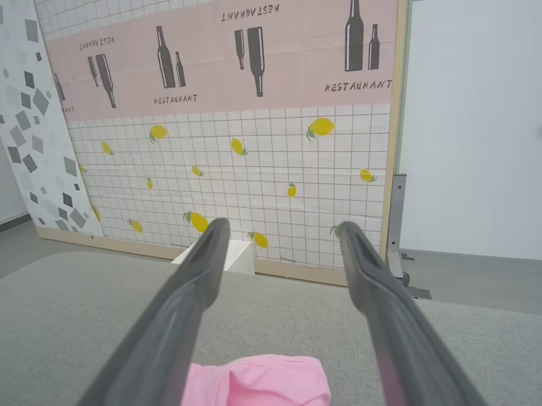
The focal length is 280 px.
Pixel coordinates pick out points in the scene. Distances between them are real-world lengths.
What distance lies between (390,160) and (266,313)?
574 mm

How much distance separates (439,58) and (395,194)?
407 mm

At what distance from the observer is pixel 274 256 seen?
1.023 metres

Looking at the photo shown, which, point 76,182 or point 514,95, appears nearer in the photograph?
point 514,95

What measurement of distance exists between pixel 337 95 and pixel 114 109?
81.4 cm

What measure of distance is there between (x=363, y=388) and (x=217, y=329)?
18.7cm

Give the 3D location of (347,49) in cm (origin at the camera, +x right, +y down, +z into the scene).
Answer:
(19.8, -39.5, 71.2)

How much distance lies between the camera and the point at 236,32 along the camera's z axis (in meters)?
0.790

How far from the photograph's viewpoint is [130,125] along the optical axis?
1.035 meters

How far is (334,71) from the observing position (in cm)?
74.0

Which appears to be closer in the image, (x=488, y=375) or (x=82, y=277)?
(x=488, y=375)

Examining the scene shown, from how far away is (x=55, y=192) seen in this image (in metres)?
1.353

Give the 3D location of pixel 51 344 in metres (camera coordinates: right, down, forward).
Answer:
(-0.288, 0.187, 0.361)

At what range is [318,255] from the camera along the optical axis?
0.953m

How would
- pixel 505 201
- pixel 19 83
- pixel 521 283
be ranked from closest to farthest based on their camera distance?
pixel 505 201 → pixel 521 283 → pixel 19 83

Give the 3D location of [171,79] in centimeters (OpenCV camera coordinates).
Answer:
(-32.4, -40.5, 90.9)

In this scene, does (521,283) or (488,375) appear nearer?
(488,375)

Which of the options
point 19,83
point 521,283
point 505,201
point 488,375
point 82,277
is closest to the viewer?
point 488,375

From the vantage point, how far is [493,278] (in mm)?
937

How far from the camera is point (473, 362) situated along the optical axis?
295 mm

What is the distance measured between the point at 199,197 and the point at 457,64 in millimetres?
912

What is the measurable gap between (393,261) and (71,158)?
4.502 feet

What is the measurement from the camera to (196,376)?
0.771 feet
